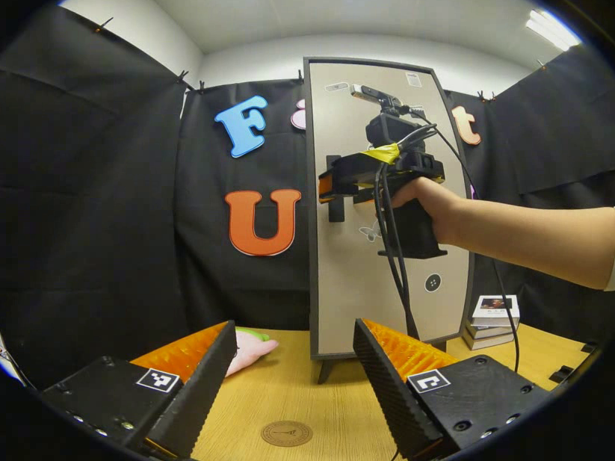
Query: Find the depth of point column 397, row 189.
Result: Looks like 28.8 cm.
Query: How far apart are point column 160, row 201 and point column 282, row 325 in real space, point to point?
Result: That's roughly 78.5 cm.
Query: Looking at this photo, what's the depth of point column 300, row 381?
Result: It's about 54.7 cm away.
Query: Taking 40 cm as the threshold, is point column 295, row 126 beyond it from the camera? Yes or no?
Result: Yes.
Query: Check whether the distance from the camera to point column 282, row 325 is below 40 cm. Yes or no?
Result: No.
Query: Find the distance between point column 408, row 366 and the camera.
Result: Point column 408, row 366 sits about 9.0 cm away.
